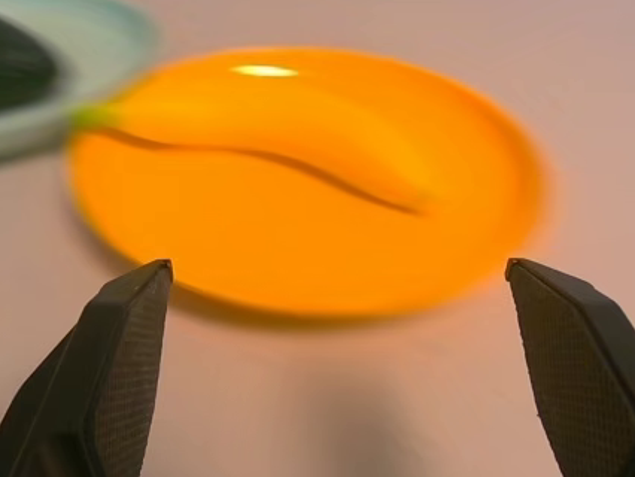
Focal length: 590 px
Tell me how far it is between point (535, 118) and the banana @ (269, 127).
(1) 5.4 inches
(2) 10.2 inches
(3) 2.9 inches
(1)
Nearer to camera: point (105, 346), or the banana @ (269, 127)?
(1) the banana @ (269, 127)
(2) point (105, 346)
(2)
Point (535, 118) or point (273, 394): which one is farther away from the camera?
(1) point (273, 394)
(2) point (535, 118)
(2)
